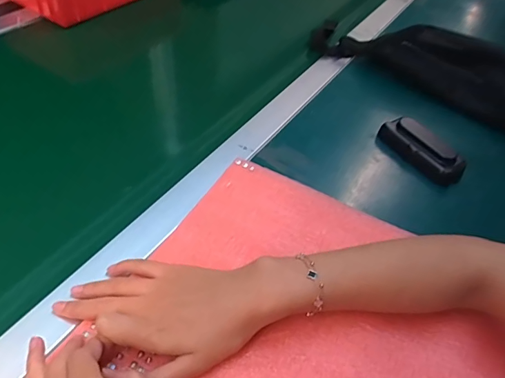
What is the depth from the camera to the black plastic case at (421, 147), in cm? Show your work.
Edge pixels: (383, 123), (459, 181)
Physical span across the view: about 11.5 cm
Span in pixels = sqrt((459 - 383)^2 + (181 - 123)^2) = 96 px
Focal length: about 420 px
Distance = focal length * physical span / span in pixels = 420 * 11.5 / 96 = 50.3 cm
